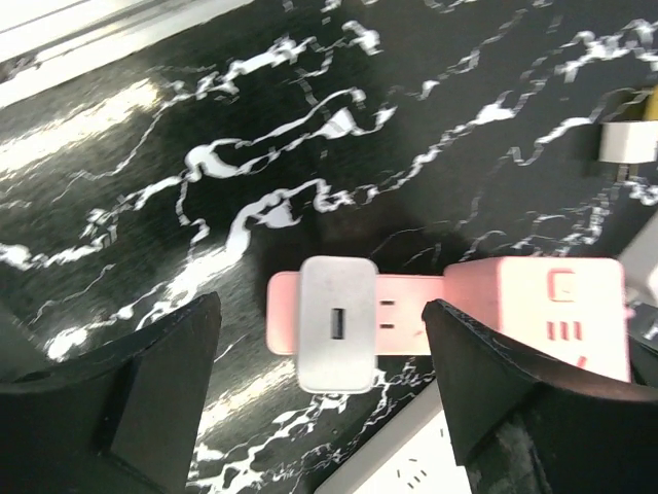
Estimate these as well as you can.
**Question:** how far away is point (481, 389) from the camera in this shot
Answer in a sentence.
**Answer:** Point (481, 389) is at a depth of 9.5 centimeters.

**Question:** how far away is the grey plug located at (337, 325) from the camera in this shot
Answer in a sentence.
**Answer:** The grey plug located at (337, 325) is at a depth of 17.1 centimeters.

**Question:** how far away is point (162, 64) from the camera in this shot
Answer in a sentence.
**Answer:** Point (162, 64) is at a depth of 19.0 centimeters.

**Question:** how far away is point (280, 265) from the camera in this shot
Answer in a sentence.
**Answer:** Point (280, 265) is at a depth of 23.9 centimeters.

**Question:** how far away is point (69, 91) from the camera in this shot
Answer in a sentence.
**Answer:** Point (69, 91) is at a depth of 18.0 centimeters.

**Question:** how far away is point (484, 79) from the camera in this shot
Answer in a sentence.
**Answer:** Point (484, 79) is at a depth of 25.4 centimeters.

